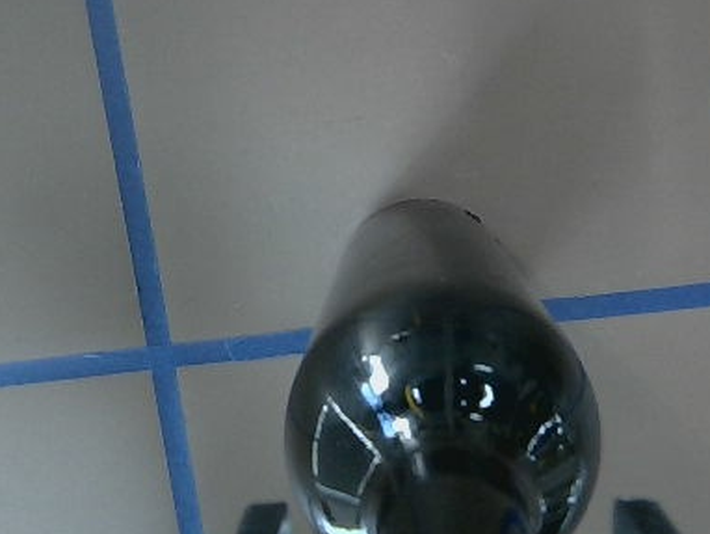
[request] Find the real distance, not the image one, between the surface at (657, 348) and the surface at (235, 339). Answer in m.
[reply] 0.171
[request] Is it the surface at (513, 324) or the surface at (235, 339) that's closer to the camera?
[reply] surface at (513, 324)
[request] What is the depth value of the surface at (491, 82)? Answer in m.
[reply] 0.322
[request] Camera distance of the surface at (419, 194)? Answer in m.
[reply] 0.335
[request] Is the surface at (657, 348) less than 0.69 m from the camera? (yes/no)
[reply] yes
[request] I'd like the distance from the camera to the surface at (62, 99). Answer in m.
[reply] 0.333
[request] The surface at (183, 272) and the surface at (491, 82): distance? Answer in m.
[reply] 0.143
